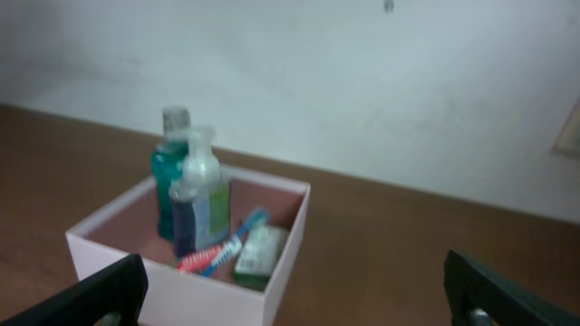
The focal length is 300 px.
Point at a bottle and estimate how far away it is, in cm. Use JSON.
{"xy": [200, 190], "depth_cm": 34.0}
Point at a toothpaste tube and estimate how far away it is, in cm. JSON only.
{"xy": [258, 217], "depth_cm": 40.8}
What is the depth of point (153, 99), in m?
0.697
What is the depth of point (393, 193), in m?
0.596
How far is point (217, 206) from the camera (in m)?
0.369
